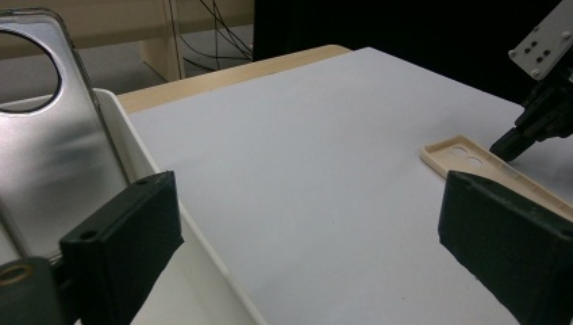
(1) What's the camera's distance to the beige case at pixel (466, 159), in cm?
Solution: I'd estimate 35.9 centimeters.
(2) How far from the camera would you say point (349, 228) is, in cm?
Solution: The depth is 26.9 centimeters.
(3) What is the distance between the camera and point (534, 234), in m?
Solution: I'd estimate 0.063 meters.
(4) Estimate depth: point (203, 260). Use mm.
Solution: The camera is 144 millimeters from point (203, 260).
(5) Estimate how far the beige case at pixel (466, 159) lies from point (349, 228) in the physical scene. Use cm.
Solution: About 19.9 centimeters apart.
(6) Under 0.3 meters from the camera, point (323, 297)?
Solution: Yes.
